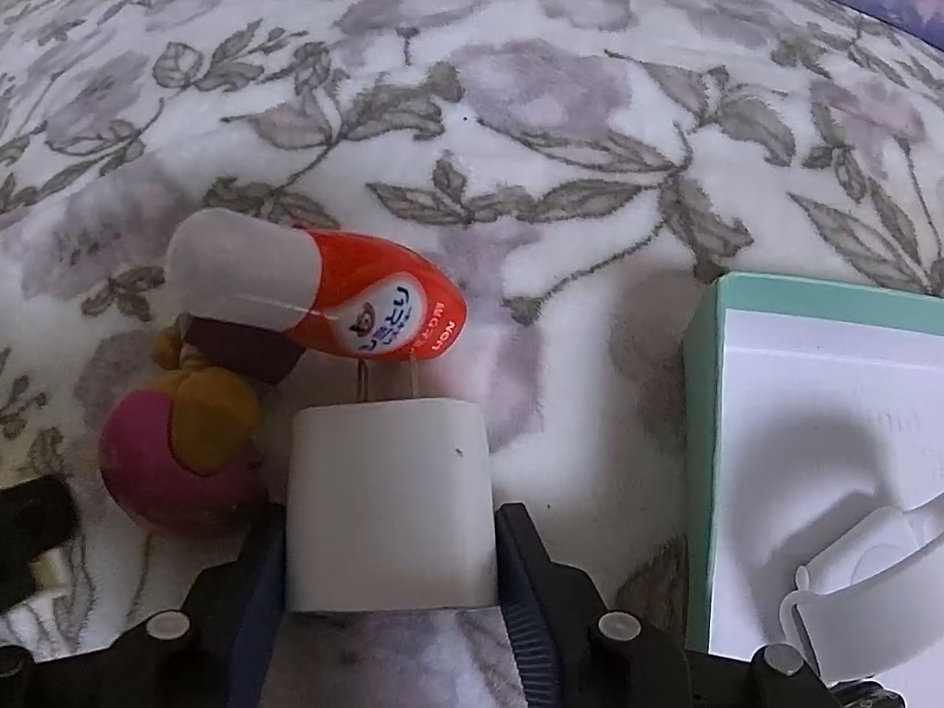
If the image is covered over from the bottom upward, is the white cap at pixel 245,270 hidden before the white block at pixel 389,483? no
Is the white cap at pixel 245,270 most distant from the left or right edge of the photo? right
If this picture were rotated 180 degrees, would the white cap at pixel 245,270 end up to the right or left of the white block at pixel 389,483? right
